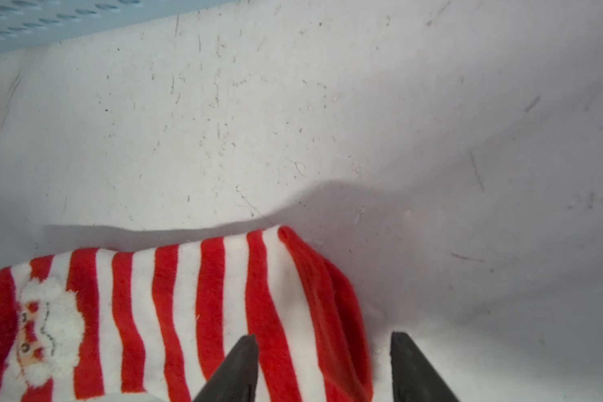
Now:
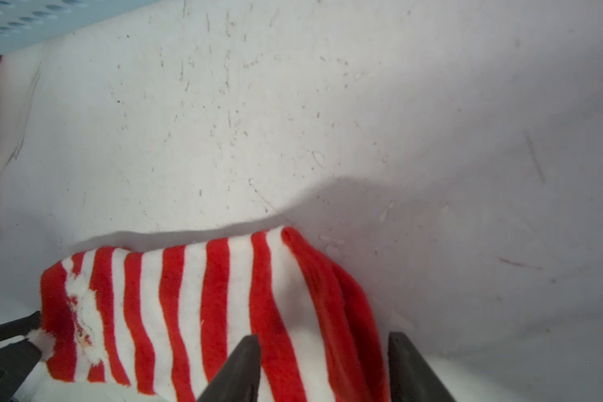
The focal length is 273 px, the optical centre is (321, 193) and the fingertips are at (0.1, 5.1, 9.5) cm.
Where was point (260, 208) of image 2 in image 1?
[247, 212]
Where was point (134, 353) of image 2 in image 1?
[122, 352]
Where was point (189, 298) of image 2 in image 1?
[183, 294]
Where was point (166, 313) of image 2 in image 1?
[160, 309]
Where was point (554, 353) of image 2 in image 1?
[494, 330]
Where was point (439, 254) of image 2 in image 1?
[403, 251]
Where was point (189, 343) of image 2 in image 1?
[183, 338]
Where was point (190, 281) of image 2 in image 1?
[184, 278]
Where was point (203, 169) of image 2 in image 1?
[192, 176]
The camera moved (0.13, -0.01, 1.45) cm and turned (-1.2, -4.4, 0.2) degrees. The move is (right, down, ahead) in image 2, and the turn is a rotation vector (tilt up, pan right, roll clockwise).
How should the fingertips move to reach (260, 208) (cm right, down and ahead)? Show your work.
In image 1: (247, 212)
Lens distortion: small
Without the rotation = (247, 212) rotated by (1.2, 4.4, -0.2) degrees = (269, 206)
Disparity in x = 269 − 260 = 9 px, too small to triangulate
Depth by eye ≈ 12.6 cm
Right of the camera = (x − centre x) × depth ÷ focal length = (260 − 321) × 12.6 ÷ 273 = -2.8 cm
Down from the camera = (y − centre y) × depth ÷ focal length = (208 − 193) × 12.6 ÷ 273 = 0.7 cm
Offset = (right, down, depth) − fingertips = (-2.8, 0.7, 12.6) − (0.1, 5.1, 9.5) = (-2.9, -4.4, 3.1) cm
Between the fingers? no
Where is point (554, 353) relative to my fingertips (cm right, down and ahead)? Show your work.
In image 1: (494, 330)
Lens distortion: small
Without the rotation = (494, 330) rotated by (1.2, 4.4, -0.2) degrees = (523, 329)
Disparity in x = 523 − 554 = -31 px
Pixels from centre = 523 − 321 = 202 px
Depth = (focal length × move right − pixels from centre × move ahead) ÷ disparity = (273 × 0.13 − 202 × 1.45) ÷ (-31) = (35.49 − 292.9) ÷ (-31) = -257.41 ÷ (-31) = 8.3 cm
Right of the camera ≈ 7.1 cm
Down from the camera ≈ 4.6 cm
Offset = (right, down, depth) − fingertips = (7.1, 4.6, 8.3) − (0.1, 5.1, 9.5) = (7.0, -0.5, -1.2) cm
Between the fingers? no
